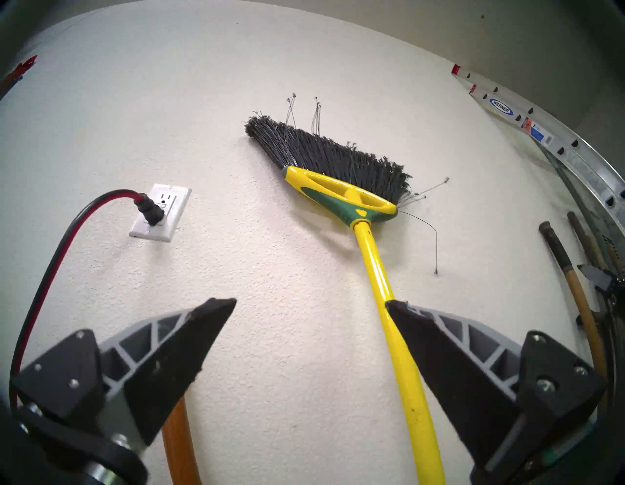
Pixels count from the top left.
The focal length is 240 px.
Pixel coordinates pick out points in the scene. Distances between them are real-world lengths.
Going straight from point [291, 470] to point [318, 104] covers 82.9 cm.
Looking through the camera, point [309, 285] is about 37.9 cm away.
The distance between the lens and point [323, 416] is 28.4 cm.
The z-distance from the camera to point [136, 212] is 37.3 cm.
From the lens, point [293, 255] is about 40.0 cm away.
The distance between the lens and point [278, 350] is 31.7 cm.
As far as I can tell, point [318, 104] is 69.5 cm from the camera.
